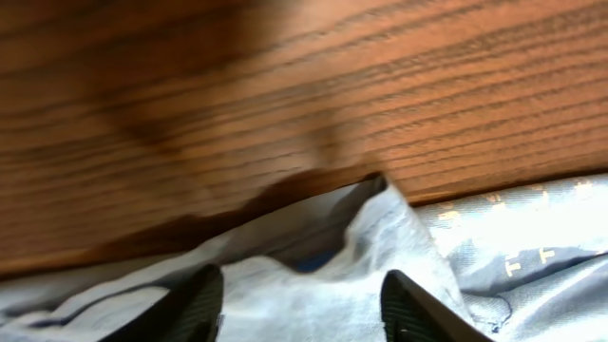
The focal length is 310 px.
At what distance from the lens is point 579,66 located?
0.347 ft

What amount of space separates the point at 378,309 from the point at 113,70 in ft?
0.43

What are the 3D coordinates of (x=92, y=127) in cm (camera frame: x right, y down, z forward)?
(-6.2, -1.3, 8.9)

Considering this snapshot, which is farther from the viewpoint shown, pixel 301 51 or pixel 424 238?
pixel 424 238

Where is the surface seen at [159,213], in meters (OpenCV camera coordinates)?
(-0.051, 0.015, 0.109)

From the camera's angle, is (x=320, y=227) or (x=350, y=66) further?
(x=320, y=227)

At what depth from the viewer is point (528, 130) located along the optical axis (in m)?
0.12

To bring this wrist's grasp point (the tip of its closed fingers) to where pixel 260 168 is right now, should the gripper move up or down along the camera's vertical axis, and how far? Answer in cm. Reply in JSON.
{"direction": "up", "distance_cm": 3.5}

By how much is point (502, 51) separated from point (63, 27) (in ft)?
0.41

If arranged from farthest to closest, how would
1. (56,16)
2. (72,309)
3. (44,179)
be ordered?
1. (72,309)
2. (44,179)
3. (56,16)

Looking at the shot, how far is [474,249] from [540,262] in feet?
0.14

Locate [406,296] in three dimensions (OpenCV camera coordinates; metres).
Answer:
(0.024, 0.030, 0.074)

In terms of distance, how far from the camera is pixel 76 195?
9.9 centimetres

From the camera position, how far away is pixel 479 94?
10.5cm

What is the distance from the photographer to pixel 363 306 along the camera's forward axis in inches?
5.23

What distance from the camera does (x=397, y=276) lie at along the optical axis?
0.08 meters

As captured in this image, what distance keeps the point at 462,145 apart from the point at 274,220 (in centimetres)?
7.7

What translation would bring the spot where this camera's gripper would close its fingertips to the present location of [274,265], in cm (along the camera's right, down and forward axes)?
(-1.1, 0.2, 2.3)

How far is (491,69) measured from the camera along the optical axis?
0.331ft

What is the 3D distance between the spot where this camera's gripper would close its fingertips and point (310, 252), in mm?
32

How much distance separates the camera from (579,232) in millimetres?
146

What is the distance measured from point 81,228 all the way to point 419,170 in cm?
12.4

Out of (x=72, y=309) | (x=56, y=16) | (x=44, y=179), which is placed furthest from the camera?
(x=72, y=309)

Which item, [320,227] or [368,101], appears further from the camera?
[320,227]

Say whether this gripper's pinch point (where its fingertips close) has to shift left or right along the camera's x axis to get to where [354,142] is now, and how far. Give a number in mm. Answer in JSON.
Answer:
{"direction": "right", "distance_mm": 18}

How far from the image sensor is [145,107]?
8.8 cm
